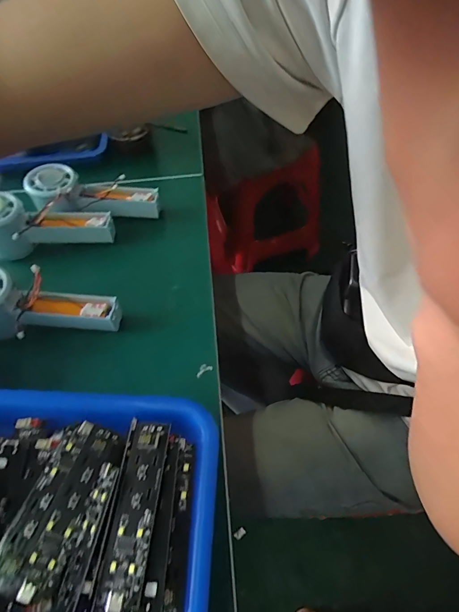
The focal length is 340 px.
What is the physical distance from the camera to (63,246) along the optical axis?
1.333ft

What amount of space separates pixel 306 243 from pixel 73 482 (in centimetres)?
117.8

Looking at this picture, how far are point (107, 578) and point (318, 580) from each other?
865mm

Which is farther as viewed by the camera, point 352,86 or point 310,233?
point 310,233

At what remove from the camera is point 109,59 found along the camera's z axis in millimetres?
229

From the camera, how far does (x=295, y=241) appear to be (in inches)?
48.99

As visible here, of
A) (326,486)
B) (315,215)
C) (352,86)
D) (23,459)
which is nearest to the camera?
(352,86)

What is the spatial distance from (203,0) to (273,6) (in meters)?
0.035

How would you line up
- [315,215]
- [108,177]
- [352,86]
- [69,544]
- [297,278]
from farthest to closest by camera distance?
[315,215]
[297,278]
[108,177]
[69,544]
[352,86]

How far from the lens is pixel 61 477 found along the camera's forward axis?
216 millimetres

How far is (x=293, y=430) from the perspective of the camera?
44.9 centimetres

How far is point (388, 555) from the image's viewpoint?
82.3cm

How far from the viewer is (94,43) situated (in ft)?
0.674

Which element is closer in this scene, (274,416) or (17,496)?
(17,496)

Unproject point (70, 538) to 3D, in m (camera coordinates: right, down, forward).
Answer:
(-0.094, 0.137, 0.200)

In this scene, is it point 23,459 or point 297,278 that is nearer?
point 23,459

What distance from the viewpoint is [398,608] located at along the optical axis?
2.519ft

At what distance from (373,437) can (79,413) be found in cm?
33.4

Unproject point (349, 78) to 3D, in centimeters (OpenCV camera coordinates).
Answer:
(6.2, -11.8, 17.6)

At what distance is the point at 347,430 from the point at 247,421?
14.9cm

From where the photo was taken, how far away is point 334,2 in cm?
15.4

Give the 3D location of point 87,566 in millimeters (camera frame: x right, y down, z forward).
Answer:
(-77, 141, 183)

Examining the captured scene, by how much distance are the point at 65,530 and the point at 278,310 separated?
41.2cm
